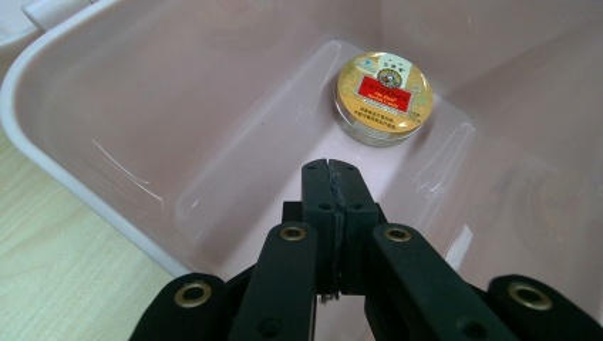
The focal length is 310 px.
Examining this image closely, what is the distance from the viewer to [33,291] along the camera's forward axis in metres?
0.170

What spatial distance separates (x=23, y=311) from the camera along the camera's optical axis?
0.166 meters

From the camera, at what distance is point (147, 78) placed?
12.3 cm

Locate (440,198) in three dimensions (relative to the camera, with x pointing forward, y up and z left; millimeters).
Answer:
(217, -19, -98)

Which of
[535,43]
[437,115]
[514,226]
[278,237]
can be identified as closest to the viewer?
[278,237]

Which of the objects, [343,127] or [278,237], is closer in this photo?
[278,237]

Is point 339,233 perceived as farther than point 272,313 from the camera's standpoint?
Yes

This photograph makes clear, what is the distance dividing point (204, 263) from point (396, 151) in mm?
153

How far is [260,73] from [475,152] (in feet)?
0.559

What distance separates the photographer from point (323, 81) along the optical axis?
0.245 m

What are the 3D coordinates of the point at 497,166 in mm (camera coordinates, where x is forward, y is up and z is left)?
(230, 3, -147)

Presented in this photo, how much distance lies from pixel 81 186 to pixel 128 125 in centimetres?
6.7

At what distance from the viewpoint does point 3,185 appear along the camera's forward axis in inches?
7.49

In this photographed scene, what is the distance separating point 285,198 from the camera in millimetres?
206

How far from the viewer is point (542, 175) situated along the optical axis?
228 millimetres

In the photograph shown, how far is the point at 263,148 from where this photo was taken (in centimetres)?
21.7

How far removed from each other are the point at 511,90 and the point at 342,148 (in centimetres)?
12.1

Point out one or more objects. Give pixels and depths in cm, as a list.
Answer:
- red label (384, 97): 21.4 cm
